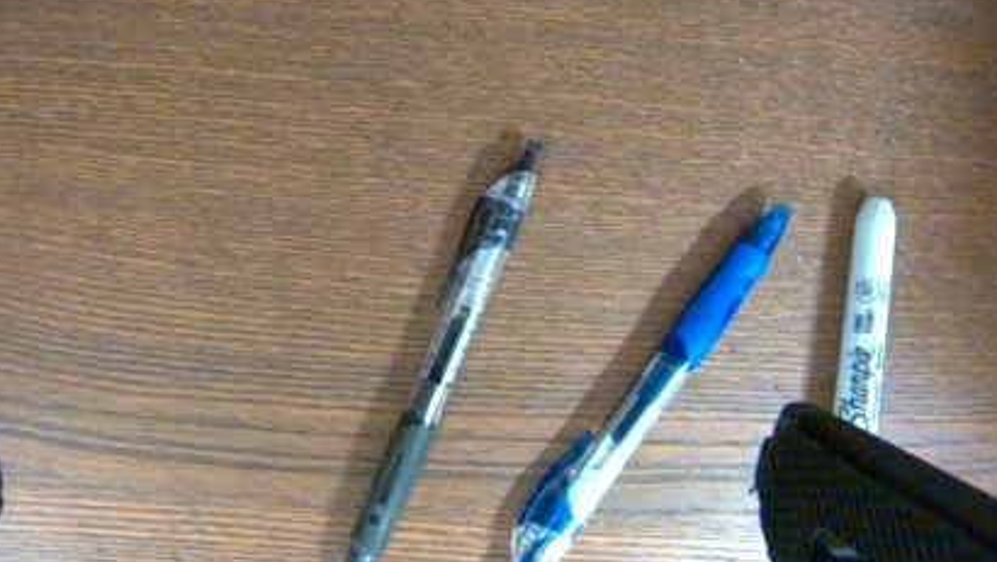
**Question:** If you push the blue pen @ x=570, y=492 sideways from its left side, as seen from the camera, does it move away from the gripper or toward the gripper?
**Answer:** Away from the gripper.

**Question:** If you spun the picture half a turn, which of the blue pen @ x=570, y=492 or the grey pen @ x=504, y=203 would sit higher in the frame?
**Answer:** The blue pen.

